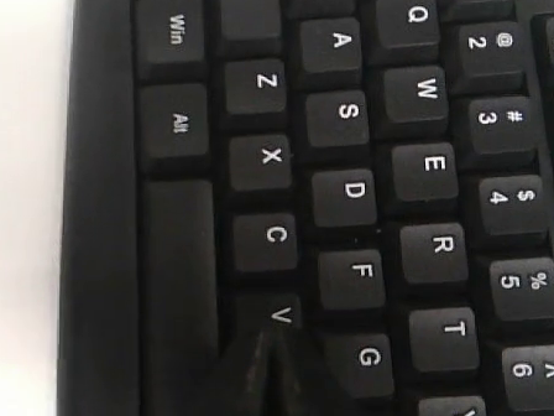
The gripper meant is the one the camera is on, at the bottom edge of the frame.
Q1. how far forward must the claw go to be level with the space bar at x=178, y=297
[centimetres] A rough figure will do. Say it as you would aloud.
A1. Two centimetres

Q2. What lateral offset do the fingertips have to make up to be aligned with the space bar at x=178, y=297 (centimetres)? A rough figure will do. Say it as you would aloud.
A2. Left two centimetres

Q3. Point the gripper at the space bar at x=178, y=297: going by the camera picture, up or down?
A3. Up

